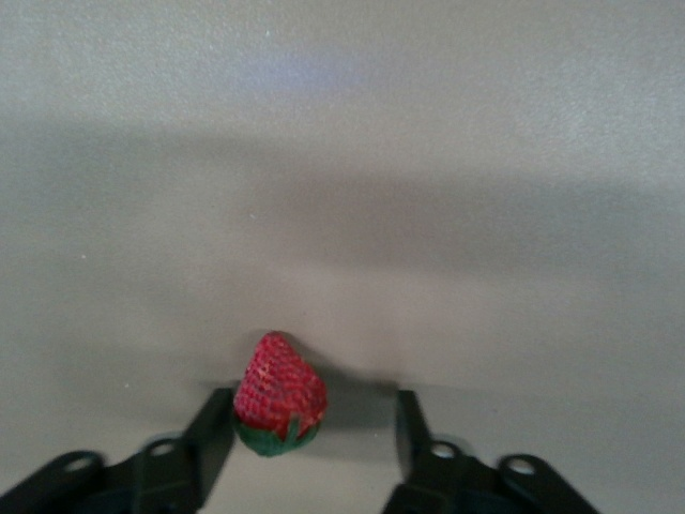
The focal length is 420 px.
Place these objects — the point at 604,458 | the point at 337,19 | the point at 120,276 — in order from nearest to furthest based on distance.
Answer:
the point at 337,19 → the point at 120,276 → the point at 604,458

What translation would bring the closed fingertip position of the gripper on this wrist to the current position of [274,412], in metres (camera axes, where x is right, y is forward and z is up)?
(-0.011, -0.035, 0.012)

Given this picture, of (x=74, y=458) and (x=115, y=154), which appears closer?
(x=74, y=458)

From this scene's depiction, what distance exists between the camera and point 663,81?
0.411ft

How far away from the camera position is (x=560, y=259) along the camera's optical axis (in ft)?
0.466

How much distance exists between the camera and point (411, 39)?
12.3 centimetres

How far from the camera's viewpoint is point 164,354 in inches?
6.05

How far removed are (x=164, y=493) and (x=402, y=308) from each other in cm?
9.0

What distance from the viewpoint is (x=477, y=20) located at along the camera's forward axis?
0.397ft

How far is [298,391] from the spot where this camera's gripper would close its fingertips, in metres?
0.034

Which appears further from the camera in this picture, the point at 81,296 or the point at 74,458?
the point at 81,296

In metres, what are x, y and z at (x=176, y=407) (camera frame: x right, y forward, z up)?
(-0.066, 0.160, -0.058)

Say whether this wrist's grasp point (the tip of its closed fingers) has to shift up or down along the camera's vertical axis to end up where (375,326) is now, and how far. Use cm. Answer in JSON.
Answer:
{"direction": "up", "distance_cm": 3.5}

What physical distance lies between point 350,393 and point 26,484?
98 millimetres

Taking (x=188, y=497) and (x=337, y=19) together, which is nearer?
(x=188, y=497)

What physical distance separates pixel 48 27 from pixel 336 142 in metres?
0.092

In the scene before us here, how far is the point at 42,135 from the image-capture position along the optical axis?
5.17 inches

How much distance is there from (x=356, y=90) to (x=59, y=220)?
10.8 cm

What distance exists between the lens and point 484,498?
0.333 ft

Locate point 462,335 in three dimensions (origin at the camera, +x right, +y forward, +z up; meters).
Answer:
(0.043, 0.151, -0.028)

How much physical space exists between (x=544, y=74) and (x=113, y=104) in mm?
133

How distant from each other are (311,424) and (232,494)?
0.227 ft

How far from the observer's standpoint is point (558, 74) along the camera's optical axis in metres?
0.125

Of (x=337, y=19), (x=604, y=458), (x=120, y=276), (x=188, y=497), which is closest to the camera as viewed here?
(x=188, y=497)

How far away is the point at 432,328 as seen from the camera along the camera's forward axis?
0.150 meters

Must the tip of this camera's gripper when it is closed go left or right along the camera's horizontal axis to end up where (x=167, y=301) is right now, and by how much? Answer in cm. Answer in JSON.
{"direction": "left", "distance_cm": 5.3}

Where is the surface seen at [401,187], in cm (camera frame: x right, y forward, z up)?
(1.8, 13.5, 2.3)
